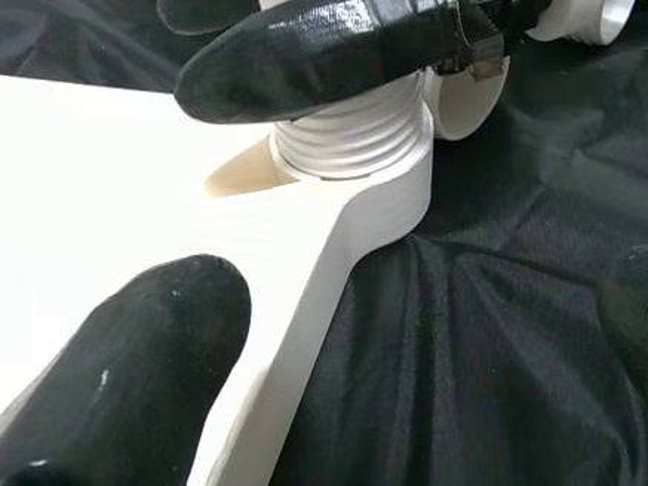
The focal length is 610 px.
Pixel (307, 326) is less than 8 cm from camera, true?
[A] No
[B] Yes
A
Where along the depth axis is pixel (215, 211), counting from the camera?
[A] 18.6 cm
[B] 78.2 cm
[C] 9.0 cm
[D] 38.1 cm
A
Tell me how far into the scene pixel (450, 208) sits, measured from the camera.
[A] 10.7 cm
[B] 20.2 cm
B
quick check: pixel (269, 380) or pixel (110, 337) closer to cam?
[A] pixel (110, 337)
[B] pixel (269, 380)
A
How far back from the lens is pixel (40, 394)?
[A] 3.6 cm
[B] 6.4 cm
B
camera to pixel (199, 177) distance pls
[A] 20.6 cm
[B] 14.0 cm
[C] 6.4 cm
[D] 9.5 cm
A
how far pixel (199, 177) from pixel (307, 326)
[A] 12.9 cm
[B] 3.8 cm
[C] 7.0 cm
C
